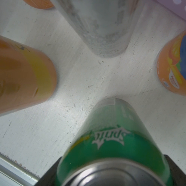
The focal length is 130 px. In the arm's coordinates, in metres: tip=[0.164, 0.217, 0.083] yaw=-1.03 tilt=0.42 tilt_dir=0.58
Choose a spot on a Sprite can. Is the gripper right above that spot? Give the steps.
Sprite can: pixel (112, 146)
Going straight down, the gripper lands at: (106, 126)
Offset right in the picture: about 0.003 m
Offset up in the picture: about 0.026 m, after correcting for the viewing angle (in raw pixels, the point is below the landing spot)
Picture right, in the arm's axes = (cos(yaw), sin(yaw)) = (cos(-1.03), sin(-1.03)) = (0.515, -0.857)
Picture up, in the arm's axes = (-sin(yaw), cos(yaw)) = (0.857, 0.515)
Move = offset right * picture right + offset up * picture up = 0.003 * (0.515, -0.857) + 0.026 * (0.857, 0.515) = (0.024, 0.011) m
Target = tip + move = (0.164, 0.217) + (0.024, 0.011) = (0.188, 0.228) m
Length of the move = sqrt(0.024^2 + 0.011^2) = 0.026 m
Lined up (within 0.02 m)? 0.026 >= 0.02, so no
